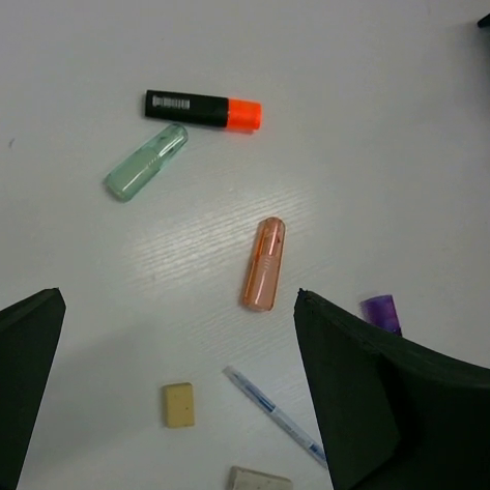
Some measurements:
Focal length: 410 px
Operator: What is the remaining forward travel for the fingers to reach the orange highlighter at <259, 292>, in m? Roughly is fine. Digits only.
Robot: 0.12
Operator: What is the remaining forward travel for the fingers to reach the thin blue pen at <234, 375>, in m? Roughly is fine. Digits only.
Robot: 0.06
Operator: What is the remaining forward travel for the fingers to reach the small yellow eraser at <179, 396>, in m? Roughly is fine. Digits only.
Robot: 0.04
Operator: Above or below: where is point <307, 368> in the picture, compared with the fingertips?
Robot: Below
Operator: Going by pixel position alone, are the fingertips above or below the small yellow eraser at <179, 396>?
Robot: Above
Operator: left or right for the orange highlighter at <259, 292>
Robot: right
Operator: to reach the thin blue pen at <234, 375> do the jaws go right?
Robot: Yes
